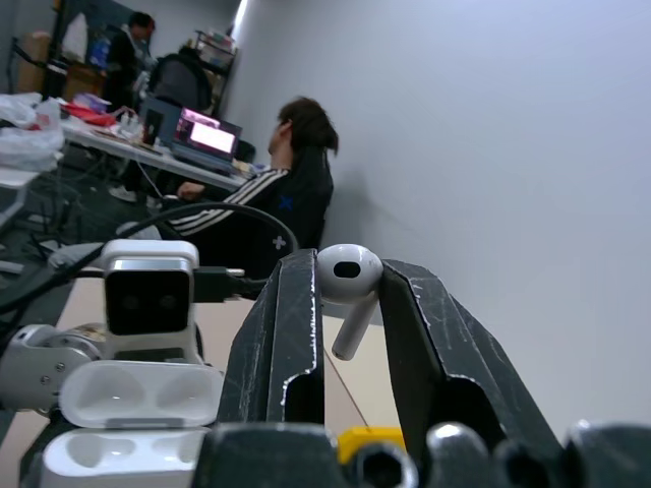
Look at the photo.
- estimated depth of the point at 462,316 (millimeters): 70
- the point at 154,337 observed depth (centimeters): 21.0
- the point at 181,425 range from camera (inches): 5.2
